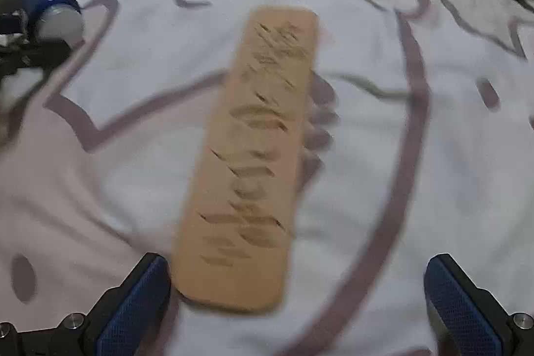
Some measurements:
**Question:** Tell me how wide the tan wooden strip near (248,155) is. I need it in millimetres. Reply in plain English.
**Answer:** Measured across, the tan wooden strip near (248,155) comes to 45 millimetres.

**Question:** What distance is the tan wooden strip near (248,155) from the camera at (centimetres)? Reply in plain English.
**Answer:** The z-distance from the camera to the tan wooden strip near (248,155) is 13.0 centimetres.

